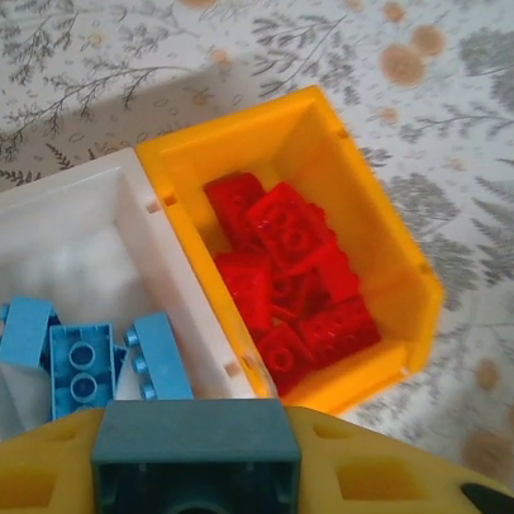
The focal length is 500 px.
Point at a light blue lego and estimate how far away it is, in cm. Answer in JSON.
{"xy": [160, 366], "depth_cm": 27.1}
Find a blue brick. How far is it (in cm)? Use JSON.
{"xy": [196, 476], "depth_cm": 7.4}
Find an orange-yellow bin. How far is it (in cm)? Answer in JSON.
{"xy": [291, 138], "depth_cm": 31.5}
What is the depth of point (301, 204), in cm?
29.1
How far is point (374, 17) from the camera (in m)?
0.42
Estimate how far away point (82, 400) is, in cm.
24.8
